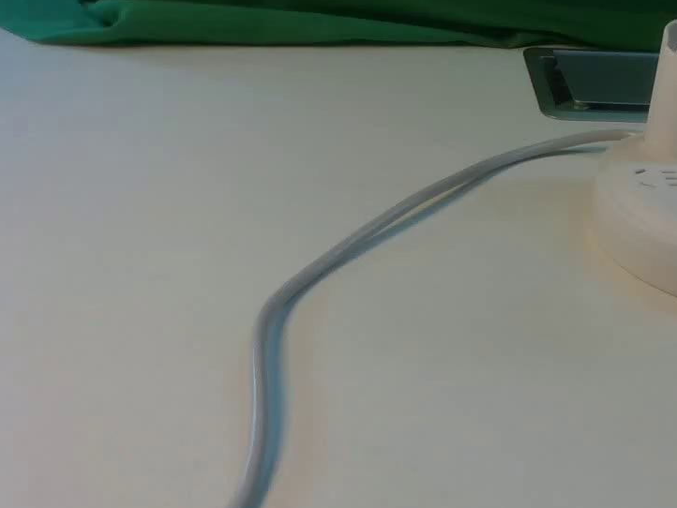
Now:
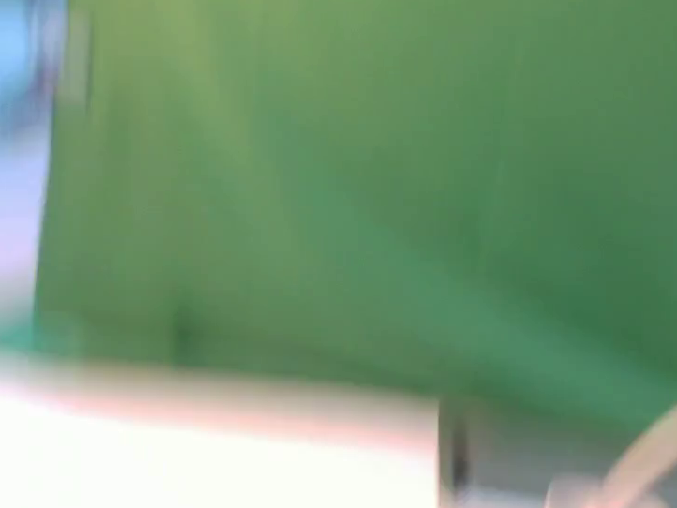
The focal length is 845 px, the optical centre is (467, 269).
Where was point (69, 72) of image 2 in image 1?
out of view
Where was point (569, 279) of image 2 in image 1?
out of view
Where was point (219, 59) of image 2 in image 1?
out of view
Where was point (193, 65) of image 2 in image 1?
out of view
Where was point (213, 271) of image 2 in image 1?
out of view
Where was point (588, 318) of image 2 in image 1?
out of view
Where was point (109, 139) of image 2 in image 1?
out of view
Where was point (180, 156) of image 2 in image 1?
out of view
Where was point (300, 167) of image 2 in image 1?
out of view
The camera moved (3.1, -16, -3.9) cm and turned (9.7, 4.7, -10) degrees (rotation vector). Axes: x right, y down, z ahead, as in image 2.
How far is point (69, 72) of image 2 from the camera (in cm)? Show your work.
Same point in image 1: out of view, so can't triangulate
Depth ≈ 52.7 cm
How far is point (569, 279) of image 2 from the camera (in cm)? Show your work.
Same point in image 1: out of view, so can't triangulate
Depth ≈ 56.5 cm
